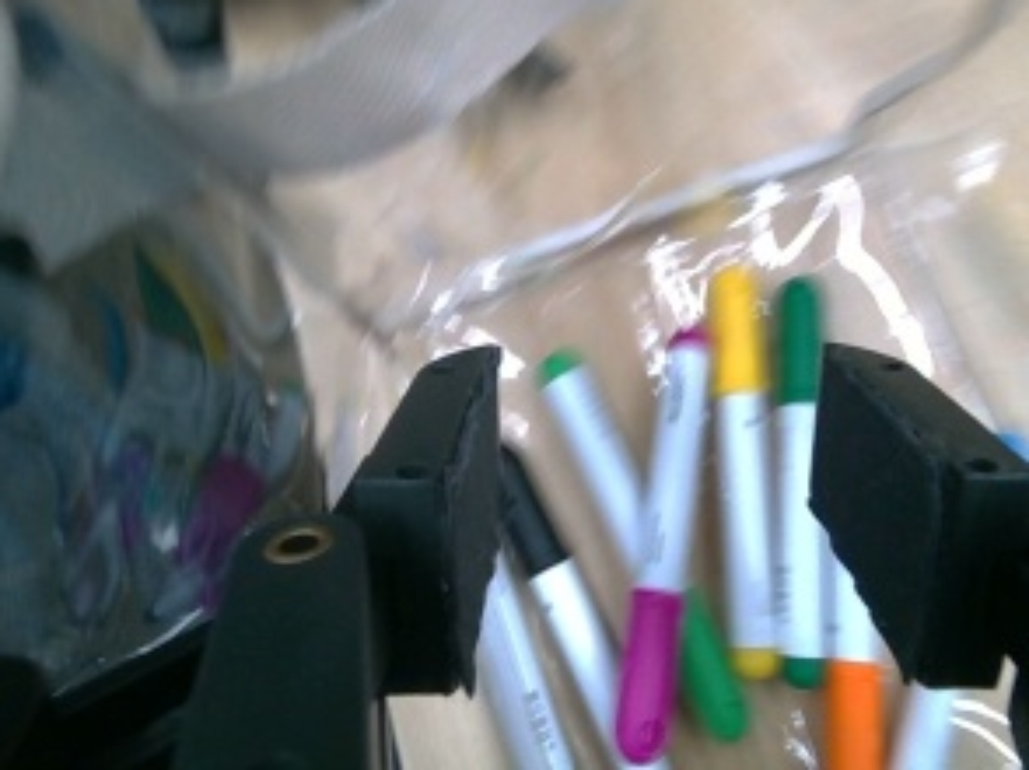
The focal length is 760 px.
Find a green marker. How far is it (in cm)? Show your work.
Pixel: (799, 302)
Edge pixels: (798, 278), (802, 687)
Size in the image = √((802 - 798)² + (687 - 278)²) = 409 px
Physical size ≈ 13.3 cm
Depth = focal length · physical size / size in the image = 760 · 13.3 / 409 = 24.7 cm
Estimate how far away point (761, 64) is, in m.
0.305
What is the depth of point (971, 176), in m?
0.288
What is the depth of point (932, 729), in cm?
22.7
